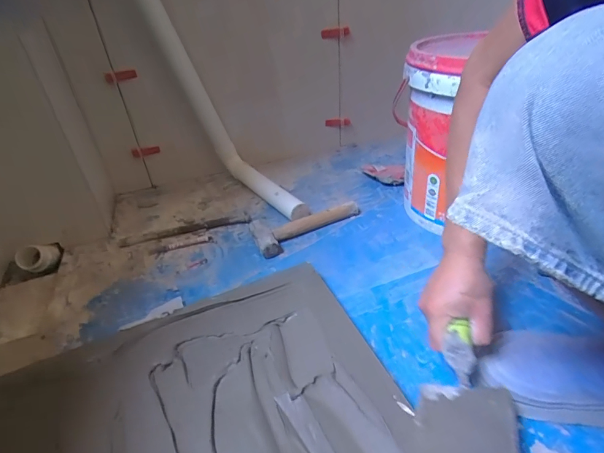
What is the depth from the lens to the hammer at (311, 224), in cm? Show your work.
Opposite edges: (252, 234), (359, 213)
True size across the view: about 24.1 cm
Size in pixels = sqrt((359 - 252)^2 + (234 - 213)^2) = 109 px
Focal length: about 360 px
Depth = focal length * true size / size in pixels = 360 * 24.1 / 109 = 79.6 cm
